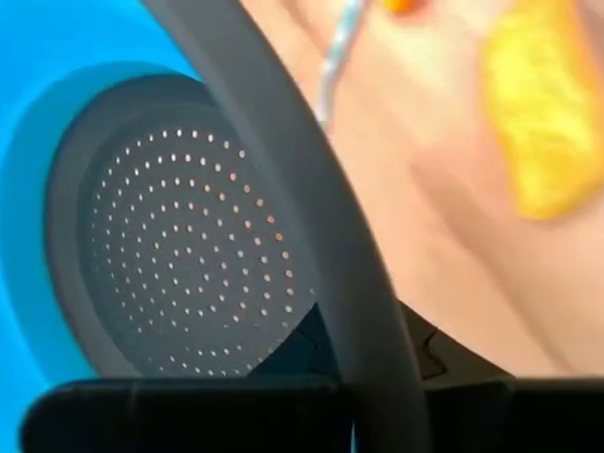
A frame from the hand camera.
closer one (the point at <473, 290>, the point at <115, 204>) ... The point at <115, 204>.
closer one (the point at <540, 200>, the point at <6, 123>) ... The point at <6, 123>.
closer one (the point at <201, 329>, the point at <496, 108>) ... The point at <201, 329>.
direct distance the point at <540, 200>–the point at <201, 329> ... 17.7 cm.
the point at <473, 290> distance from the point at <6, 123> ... 25.1 cm.
